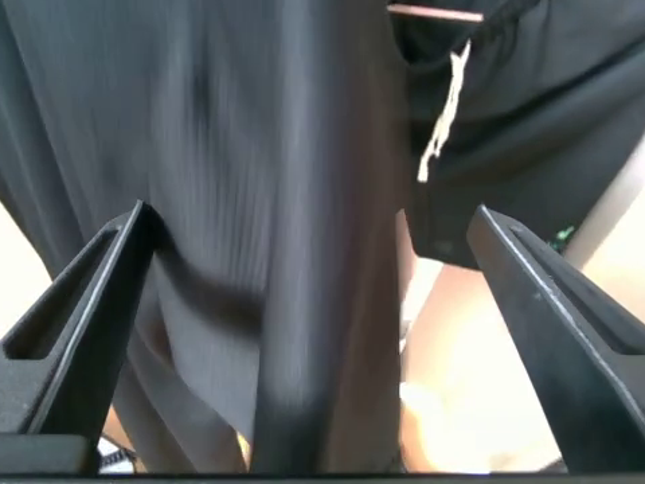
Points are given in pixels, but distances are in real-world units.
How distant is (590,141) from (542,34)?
0.15 m

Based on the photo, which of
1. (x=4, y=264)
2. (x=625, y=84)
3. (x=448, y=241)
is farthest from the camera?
(x=4, y=264)

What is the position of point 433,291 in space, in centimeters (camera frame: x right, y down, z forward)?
(23.9, 10.8, 97.7)

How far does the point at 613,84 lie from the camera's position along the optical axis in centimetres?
45.5

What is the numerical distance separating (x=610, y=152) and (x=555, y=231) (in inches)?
4.66

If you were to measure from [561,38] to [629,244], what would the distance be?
11.51 inches

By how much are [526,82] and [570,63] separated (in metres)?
0.04

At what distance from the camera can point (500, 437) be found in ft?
3.21

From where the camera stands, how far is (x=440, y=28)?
45.3 cm

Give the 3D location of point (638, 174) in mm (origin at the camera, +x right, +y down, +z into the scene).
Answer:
(359, -77, 526)

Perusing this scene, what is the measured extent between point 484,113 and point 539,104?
5.5 cm

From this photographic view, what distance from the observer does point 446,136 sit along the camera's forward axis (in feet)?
1.68

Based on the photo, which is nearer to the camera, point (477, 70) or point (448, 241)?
point (477, 70)

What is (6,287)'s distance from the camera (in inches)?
47.84

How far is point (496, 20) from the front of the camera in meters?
0.42

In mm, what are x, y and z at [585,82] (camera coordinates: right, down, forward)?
(264, -161, 460)

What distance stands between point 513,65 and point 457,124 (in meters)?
0.08

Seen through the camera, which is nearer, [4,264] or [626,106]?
[626,106]

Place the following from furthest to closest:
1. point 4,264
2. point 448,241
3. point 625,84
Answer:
point 4,264, point 448,241, point 625,84

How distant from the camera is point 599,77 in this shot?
1.487 ft

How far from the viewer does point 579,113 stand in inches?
19.00

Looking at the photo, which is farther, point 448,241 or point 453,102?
point 448,241

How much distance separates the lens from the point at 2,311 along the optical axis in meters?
1.16
